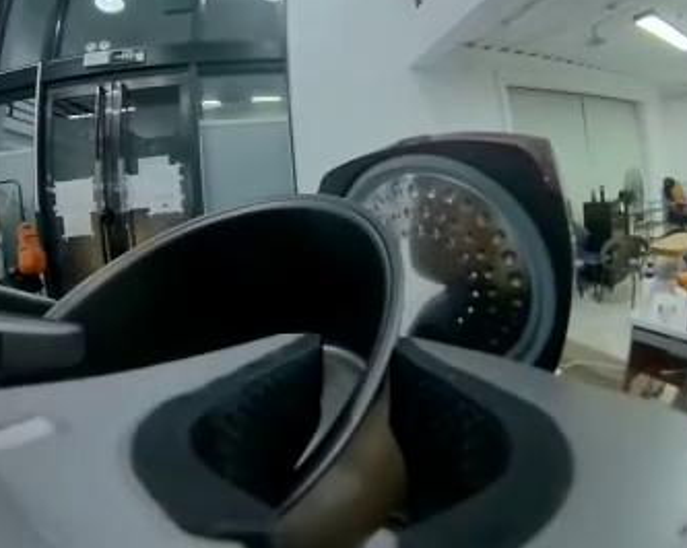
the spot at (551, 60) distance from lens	274.8 centimeters
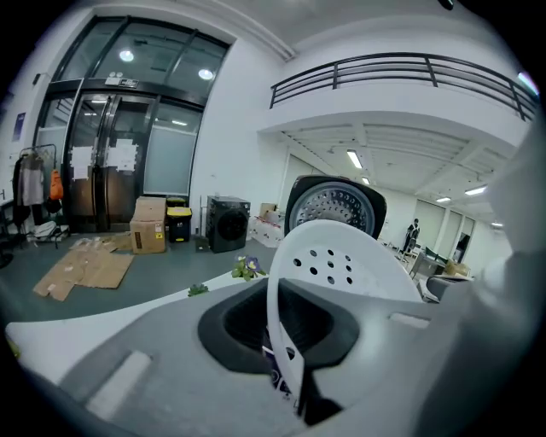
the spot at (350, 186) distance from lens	28.0 centimeters
